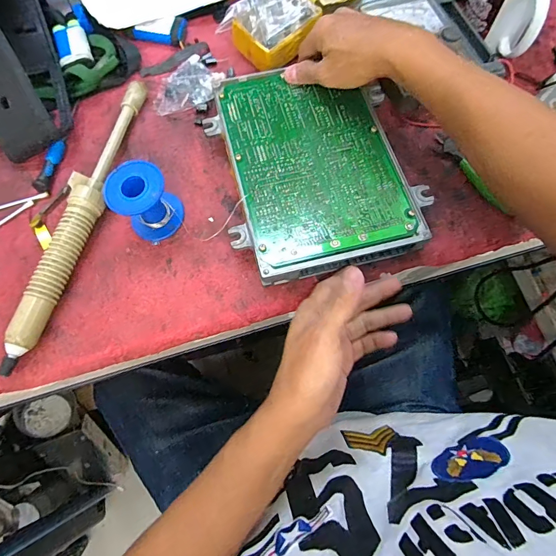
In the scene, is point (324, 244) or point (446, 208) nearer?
point (324, 244)

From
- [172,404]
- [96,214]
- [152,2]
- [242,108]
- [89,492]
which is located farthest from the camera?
[89,492]

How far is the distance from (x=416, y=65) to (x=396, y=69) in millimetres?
18

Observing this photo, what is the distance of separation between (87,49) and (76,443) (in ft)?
2.711

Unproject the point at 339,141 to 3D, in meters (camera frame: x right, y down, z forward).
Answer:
(0.064, -0.141, 0.401)

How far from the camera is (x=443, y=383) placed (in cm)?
57.9

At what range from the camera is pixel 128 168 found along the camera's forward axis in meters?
0.344

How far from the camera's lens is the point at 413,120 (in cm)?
44.2

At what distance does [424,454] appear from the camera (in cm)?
35.3

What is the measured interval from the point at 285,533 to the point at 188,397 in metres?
0.338

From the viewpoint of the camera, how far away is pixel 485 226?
395 millimetres

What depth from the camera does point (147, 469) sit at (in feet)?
1.861

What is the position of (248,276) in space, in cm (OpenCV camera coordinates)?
(-2.9, -0.1, 37.2)

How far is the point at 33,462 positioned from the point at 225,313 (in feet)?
2.471

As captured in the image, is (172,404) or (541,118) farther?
(172,404)

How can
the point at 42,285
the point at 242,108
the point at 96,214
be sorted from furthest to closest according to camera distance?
the point at 242,108, the point at 96,214, the point at 42,285

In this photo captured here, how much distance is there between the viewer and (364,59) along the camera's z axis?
358 mm

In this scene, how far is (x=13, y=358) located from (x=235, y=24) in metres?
0.414

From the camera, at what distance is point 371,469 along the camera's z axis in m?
0.349

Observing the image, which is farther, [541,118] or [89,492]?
[89,492]

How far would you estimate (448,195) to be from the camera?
0.408 metres

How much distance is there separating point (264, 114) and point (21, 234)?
0.273 metres

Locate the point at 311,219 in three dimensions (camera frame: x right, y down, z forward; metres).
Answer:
(0.032, -0.055, 0.364)
